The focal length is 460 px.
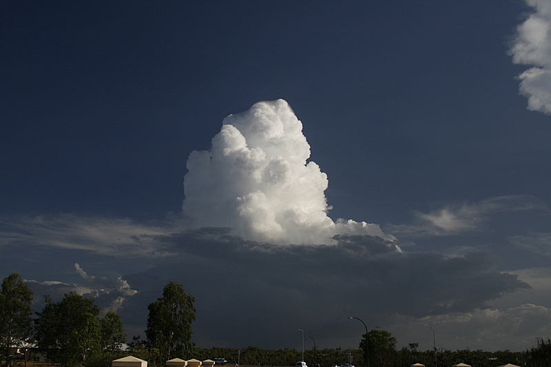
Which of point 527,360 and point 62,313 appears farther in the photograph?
point 62,313

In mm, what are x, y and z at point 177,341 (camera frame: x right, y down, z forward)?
(-16986, 27415, 79312)

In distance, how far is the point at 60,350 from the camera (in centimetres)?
7669

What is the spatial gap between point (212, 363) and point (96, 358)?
1583 centimetres

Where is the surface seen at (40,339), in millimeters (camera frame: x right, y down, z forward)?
(-40843, 27228, 79812)

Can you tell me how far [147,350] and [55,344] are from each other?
20432mm

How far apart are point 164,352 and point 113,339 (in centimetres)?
897

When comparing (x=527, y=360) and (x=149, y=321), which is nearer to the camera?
(x=527, y=360)

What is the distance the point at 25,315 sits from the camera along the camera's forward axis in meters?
71.0

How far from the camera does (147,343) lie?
79812mm

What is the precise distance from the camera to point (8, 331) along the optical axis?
225 feet

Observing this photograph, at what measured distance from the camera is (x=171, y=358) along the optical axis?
255 feet

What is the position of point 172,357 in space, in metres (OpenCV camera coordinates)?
(-17.53, 29.54, 78.00)

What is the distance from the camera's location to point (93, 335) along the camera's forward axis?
6134cm

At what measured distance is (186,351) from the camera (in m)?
79.6

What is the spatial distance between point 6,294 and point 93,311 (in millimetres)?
14508

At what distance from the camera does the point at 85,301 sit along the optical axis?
260ft

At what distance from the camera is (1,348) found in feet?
222

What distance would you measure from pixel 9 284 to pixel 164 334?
2542cm

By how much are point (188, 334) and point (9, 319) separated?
91.0ft

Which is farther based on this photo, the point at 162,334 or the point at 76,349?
the point at 162,334
